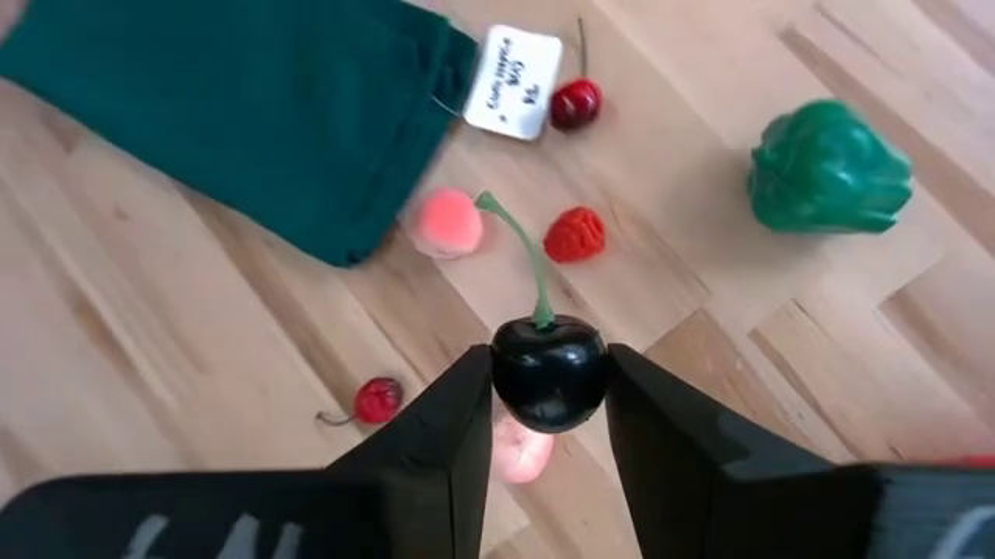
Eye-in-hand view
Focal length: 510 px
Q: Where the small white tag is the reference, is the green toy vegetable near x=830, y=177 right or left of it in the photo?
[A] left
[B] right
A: B
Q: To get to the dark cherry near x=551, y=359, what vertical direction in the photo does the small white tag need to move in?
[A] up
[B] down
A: B
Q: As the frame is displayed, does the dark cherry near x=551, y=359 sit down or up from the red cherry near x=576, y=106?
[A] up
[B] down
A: B
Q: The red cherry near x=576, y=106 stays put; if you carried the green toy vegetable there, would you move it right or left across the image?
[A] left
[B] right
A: A
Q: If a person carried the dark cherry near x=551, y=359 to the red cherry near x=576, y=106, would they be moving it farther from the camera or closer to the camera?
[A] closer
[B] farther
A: B
